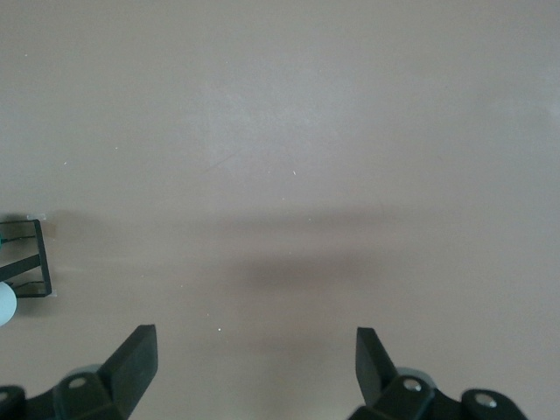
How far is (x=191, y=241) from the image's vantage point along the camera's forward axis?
56.2 centimetres

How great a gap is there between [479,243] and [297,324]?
33.7 cm

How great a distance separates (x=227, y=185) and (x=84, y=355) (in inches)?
15.71

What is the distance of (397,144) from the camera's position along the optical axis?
53.8 cm

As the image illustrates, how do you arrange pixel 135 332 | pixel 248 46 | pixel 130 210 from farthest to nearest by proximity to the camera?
pixel 130 210
pixel 248 46
pixel 135 332

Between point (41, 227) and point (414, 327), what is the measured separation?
2.150 feet

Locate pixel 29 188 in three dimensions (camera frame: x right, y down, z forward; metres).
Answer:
(-0.414, -0.037, 0.549)

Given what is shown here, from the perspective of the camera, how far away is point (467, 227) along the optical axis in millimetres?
559

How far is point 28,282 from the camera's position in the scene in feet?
1.85

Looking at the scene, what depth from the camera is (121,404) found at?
0.390ft

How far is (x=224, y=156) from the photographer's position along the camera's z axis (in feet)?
1.77

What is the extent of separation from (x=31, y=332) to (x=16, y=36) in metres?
0.49

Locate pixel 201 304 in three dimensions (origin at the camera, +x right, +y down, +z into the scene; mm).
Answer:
(-138, 160, 580)

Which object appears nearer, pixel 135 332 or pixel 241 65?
pixel 135 332

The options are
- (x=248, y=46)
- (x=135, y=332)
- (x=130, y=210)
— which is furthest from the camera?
(x=130, y=210)

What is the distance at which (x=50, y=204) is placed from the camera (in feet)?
1.81

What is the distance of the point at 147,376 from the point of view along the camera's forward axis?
5.54 inches

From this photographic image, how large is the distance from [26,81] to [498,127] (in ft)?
2.45

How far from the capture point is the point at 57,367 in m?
0.60

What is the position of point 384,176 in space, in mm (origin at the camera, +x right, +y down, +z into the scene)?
(165, -57, 546)

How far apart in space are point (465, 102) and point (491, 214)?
0.615 ft

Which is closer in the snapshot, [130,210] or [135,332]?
[135,332]

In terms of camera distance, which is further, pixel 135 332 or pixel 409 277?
pixel 409 277
